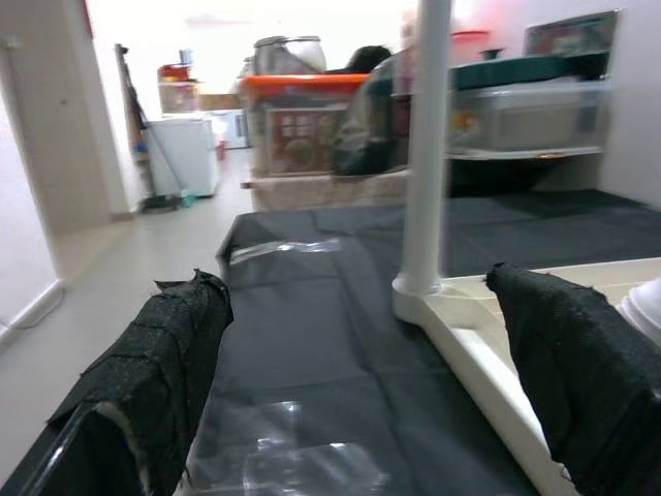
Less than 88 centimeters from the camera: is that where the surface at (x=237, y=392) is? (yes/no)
Yes
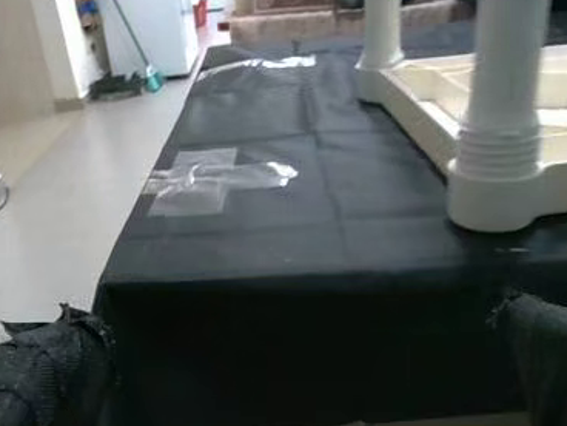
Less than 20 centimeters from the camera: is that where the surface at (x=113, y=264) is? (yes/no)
No
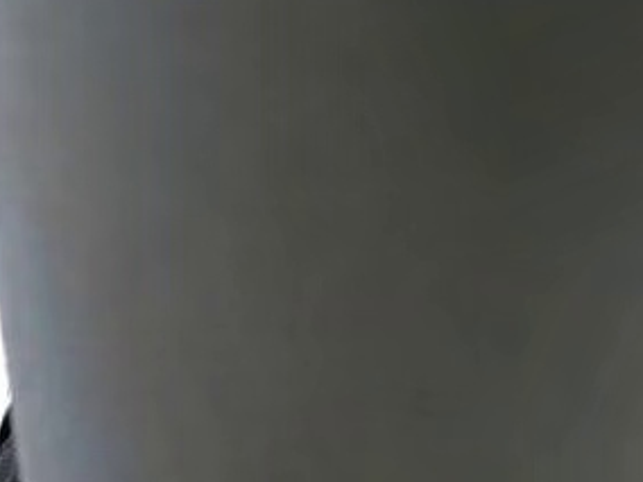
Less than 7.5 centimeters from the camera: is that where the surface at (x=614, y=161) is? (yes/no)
Yes
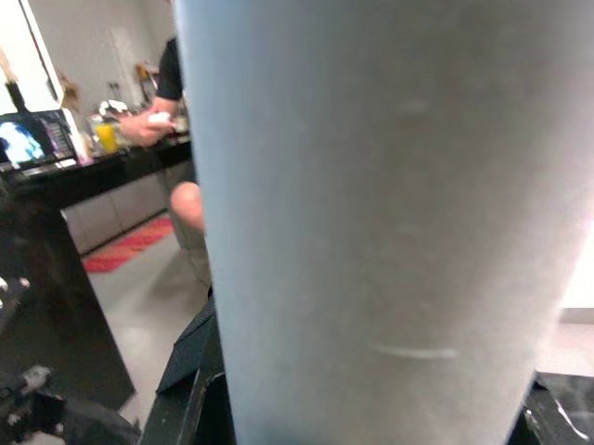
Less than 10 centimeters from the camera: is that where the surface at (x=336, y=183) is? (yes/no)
Yes
